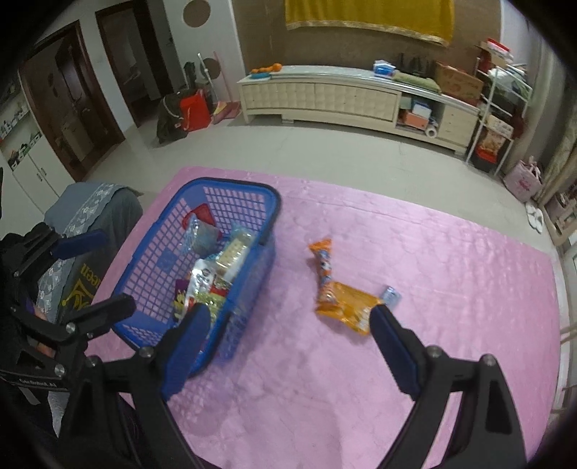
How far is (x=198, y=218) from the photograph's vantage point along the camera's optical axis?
1.151 ft

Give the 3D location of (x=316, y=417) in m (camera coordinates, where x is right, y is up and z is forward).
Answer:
(0.036, -0.232, 0.229)

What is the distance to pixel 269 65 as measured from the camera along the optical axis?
53.34 inches

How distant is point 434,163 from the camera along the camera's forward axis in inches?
43.93

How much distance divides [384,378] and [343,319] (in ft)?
0.359

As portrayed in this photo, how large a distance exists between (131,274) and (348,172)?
1101mm

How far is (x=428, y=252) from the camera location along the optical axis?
0.346 meters

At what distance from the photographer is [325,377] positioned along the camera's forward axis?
0.854 feet

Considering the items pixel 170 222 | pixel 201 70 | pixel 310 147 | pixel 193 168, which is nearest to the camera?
pixel 170 222

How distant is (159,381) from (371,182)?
1168 millimetres

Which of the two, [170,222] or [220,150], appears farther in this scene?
[220,150]

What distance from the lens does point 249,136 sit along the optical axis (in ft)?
4.644

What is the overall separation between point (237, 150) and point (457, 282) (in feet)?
4.549

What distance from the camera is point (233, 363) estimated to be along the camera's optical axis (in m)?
0.279

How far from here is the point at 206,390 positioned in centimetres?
25.6

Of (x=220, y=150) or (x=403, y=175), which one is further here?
(x=220, y=150)

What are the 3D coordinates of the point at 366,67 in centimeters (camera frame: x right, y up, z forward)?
(56.5, 130.7, 115.6)

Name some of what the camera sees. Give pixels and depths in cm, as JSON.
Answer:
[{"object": "long orange striped packet", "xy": [323, 267], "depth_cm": 32.3}, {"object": "blue basket", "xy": [231, 184], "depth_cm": 30.1}, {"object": "pink mat", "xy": [433, 253], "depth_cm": 34.4}]
